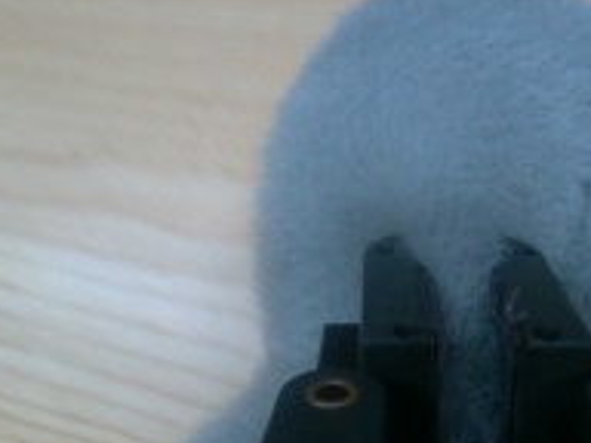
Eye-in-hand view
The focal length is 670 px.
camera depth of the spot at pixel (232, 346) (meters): 0.175
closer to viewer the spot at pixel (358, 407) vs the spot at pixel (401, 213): spot at pixel (358, 407)
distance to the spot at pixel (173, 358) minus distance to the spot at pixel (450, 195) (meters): 0.071
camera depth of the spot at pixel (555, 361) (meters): 0.073
